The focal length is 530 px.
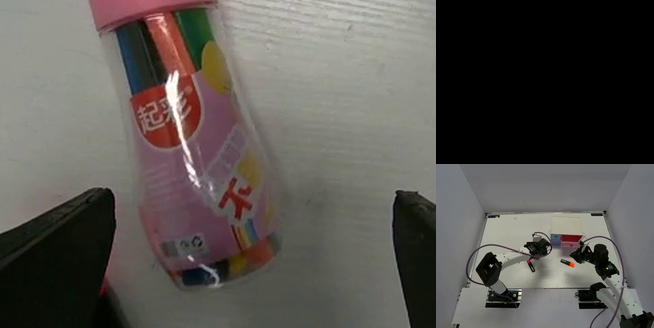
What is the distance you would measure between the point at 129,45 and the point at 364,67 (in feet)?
0.297

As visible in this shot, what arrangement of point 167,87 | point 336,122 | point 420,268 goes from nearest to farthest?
point 420,268 < point 167,87 < point 336,122

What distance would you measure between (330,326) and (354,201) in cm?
5.6

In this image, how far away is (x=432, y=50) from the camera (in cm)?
19.7

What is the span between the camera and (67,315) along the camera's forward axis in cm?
12.3

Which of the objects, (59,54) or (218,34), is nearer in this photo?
(218,34)

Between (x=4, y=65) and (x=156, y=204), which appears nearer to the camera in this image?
(x=156, y=204)

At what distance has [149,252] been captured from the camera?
0.226 m

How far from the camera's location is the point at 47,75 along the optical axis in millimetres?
214

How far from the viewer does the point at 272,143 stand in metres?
0.211

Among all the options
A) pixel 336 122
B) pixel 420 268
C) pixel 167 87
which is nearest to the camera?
pixel 420 268

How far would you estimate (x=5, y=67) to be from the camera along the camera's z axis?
21.5 cm

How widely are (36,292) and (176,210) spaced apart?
0.073 meters

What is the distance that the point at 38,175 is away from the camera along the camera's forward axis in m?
0.223

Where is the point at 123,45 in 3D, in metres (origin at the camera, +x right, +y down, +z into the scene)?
(-0.031, -0.039, 0.175)

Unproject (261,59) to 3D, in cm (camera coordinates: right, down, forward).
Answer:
(1.7, -4.1, 20.4)

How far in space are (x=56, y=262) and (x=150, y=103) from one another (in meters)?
0.071

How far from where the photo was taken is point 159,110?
0.172 metres

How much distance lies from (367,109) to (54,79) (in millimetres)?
125

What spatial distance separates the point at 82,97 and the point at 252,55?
0.070 metres

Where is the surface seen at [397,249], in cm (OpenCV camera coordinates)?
(4.9, 2.3, 14.0)

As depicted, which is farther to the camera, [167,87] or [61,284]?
[167,87]

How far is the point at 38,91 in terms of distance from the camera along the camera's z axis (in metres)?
0.216
